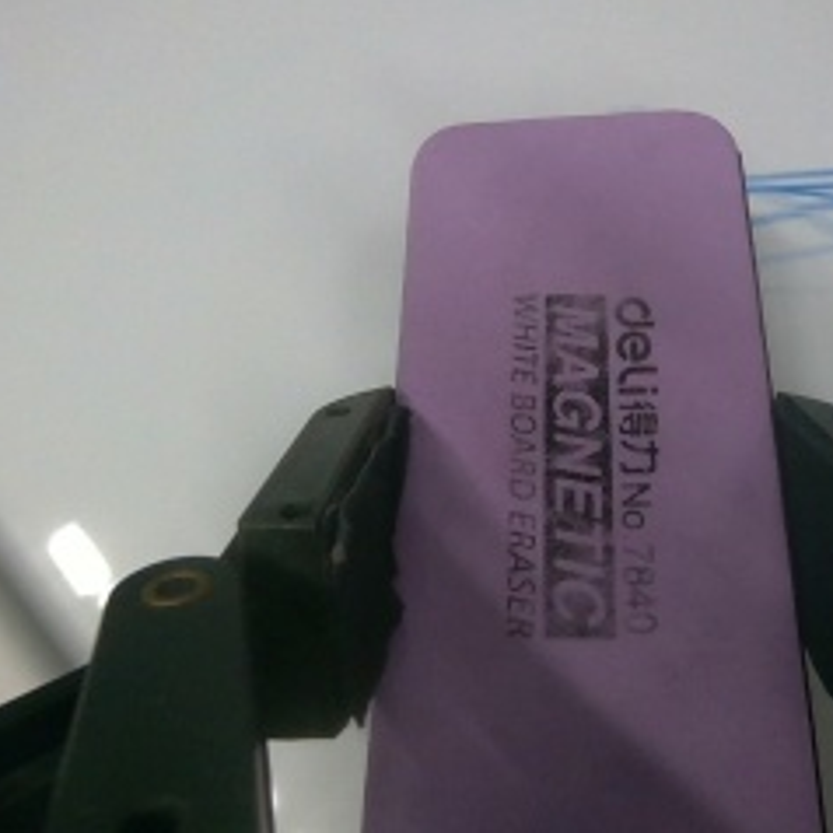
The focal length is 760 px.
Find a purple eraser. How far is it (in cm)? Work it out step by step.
Position in the image: (593, 701)
Edges: (411, 472), (775, 472)
Apparent size = 775 - 411 = 364 px
Physical size: about 4.1 cm
Depth = focal length * physical size / apparent size = 760 * 4.1 / 364 = 8.6 cm
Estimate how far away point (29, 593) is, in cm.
13.0
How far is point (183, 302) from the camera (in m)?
0.15
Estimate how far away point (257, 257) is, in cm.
15.1
